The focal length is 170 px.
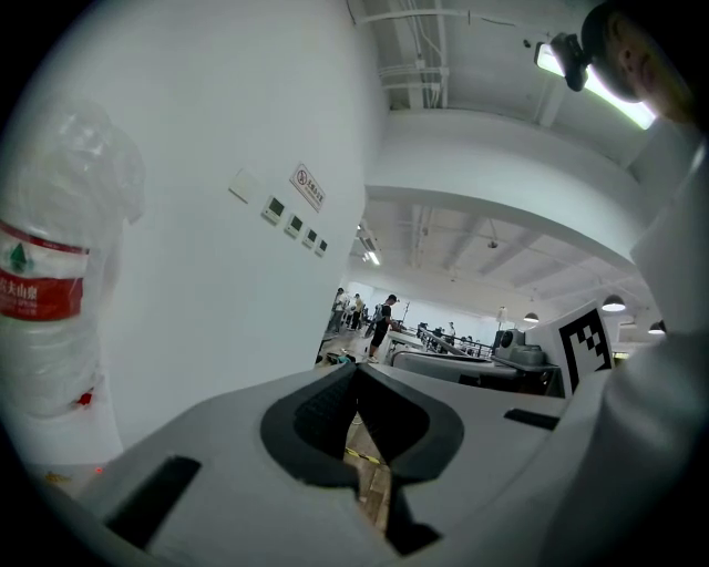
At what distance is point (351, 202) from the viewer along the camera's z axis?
114.7cm

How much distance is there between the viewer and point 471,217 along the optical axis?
261.9 cm

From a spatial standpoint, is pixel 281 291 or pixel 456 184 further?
pixel 456 184

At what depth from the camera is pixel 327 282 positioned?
1123 mm

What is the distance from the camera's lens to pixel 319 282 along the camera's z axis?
1.027 metres

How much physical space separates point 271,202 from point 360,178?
2.867 ft

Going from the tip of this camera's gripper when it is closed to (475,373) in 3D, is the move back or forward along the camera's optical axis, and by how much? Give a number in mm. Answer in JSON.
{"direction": "back", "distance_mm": 20}

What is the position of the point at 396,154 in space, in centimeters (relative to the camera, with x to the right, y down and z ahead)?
(38.6, -116.7, 127.2)

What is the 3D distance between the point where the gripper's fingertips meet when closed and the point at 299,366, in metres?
1.100

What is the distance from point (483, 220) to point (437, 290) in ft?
7.192

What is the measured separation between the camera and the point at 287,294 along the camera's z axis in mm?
782

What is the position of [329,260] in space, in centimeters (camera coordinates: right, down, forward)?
(-15.6, -14.6, 108.0)

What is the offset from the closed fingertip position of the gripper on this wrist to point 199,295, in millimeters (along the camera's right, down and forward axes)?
(-470, -17, 290)

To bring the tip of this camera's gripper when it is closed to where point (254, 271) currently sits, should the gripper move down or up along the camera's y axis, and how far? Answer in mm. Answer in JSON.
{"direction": "up", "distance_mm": 96}

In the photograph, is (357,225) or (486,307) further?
(486,307)

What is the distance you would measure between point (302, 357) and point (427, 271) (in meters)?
4.189

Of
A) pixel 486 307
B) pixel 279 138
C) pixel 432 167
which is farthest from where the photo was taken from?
pixel 486 307

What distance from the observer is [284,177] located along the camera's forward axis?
0.577 metres

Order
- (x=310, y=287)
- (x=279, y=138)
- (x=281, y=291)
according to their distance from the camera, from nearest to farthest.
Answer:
(x=279, y=138) < (x=281, y=291) < (x=310, y=287)

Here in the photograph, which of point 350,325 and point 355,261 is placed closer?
point 350,325

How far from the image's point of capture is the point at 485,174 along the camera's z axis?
98.0 cm

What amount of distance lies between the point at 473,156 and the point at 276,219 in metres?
1.620

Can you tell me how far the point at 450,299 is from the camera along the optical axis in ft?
13.430

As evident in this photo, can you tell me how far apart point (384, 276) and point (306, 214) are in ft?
13.526

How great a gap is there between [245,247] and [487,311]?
5249mm

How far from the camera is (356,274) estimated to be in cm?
491.2

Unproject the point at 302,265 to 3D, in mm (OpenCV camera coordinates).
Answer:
(-261, -93, 843)
